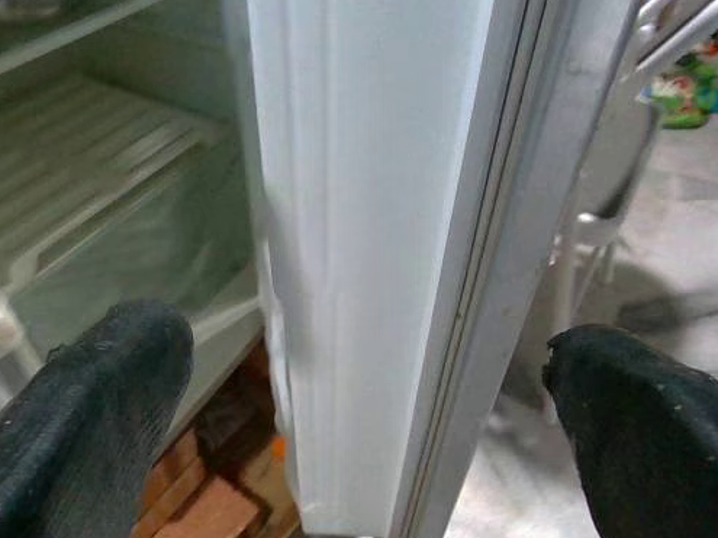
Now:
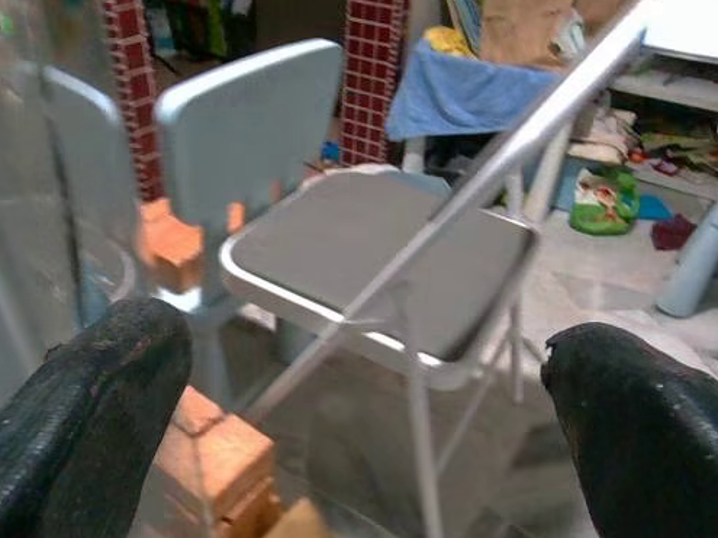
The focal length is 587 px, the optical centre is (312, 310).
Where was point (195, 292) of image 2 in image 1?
hidden
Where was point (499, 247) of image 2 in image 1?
[628, 119]
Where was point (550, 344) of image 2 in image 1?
on the gripper
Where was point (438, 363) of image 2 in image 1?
[593, 219]
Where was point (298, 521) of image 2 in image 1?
hidden
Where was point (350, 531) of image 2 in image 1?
hidden
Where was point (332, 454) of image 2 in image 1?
hidden
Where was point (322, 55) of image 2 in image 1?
out of view
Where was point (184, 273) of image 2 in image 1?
hidden
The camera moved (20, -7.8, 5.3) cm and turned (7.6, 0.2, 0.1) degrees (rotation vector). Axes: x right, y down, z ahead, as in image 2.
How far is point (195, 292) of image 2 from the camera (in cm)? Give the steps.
Same point in image 1: hidden, so can't triangulate
Estimated depth ≈ 91.5 cm
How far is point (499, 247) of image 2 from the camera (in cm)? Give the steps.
Same point in image 1: (628, 119)
Lens distortion: small
Without the rotation = (628, 119) rotated by (-7.6, -0.2, -0.1) degrees = (615, 202)
Disparity in x = 615 − 499 = 116 px
Pixels from centre = 615 − 312 = 303 px
Depth = (focal length × move right − pixels from centre × move ahead) ÷ disparity = (587 × 20 − 303 × 5.3) ÷ 116 = (11740 − 1605.9) ÷ 116 = 10134.1 ÷ 116 = 87.4 cm
